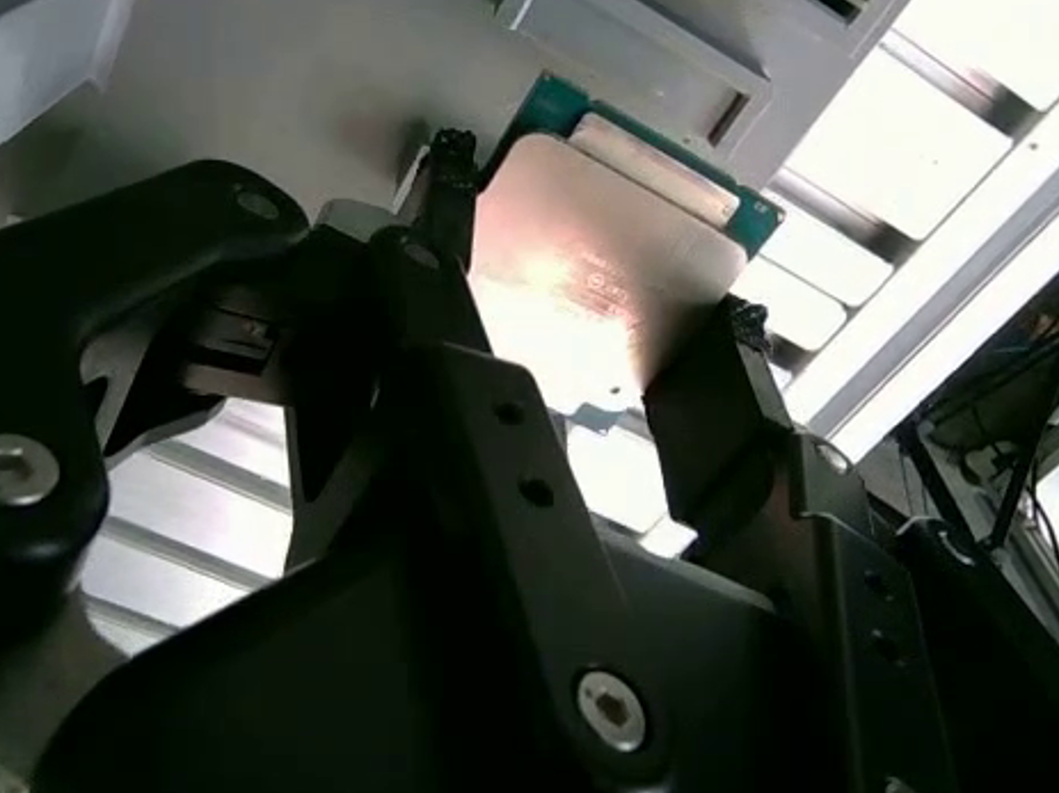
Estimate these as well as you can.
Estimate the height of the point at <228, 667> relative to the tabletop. 15.9 cm.
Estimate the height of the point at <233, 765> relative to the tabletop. 16.6 cm.
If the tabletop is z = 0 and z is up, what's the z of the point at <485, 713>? 15.9 cm.
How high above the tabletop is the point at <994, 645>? 13.7 cm.
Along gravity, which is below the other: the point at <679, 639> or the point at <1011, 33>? The point at <1011, 33>.
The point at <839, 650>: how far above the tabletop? 14.8 cm.
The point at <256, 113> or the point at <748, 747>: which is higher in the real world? The point at <748, 747>.
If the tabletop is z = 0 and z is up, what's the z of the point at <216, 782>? 16.7 cm.
